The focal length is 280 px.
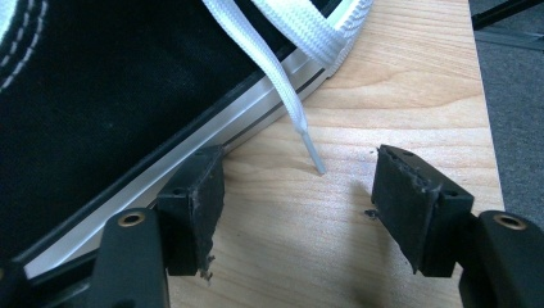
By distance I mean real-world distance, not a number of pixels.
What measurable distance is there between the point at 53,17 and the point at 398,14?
170 millimetres

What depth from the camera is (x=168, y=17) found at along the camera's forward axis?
74mm

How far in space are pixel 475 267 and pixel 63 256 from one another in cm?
11.2

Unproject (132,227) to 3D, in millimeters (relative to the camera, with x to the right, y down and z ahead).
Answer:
(-30, 16, 60)

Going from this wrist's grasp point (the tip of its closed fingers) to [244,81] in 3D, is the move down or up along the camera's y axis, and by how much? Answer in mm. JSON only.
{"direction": "up", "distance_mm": 34}

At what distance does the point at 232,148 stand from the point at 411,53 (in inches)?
4.30

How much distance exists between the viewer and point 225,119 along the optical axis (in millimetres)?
99

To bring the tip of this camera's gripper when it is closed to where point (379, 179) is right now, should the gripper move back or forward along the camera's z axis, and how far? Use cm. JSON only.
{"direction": "back", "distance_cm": 2.3}

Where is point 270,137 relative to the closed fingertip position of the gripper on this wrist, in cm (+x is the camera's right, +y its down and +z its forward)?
(-0.9, -1.6, 1.2)

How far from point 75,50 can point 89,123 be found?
18mm

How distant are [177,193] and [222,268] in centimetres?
4.6

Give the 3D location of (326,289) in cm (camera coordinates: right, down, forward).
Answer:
(1.9, 4.6, 9.5)

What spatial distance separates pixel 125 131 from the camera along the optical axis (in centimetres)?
7.9

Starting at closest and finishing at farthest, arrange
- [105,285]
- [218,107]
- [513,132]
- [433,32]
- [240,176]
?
[105,285]
[218,107]
[240,176]
[433,32]
[513,132]

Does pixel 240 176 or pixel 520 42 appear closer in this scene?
pixel 240 176

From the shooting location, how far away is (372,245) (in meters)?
0.102

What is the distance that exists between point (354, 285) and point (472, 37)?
15.1 cm

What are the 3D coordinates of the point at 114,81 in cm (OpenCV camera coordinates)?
(-4.1, -1.9, 7.3)

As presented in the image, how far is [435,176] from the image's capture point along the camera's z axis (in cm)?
7.1

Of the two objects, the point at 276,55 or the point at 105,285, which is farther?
the point at 276,55

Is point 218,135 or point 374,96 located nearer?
point 218,135

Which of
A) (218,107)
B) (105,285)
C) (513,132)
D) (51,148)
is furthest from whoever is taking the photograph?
(513,132)

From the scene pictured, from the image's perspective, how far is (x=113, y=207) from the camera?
3.41 inches

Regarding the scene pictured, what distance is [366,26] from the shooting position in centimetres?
16.0

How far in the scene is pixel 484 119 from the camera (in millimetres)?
127

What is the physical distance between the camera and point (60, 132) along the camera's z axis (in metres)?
0.070

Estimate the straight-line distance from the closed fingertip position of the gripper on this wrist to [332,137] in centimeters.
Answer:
2.7
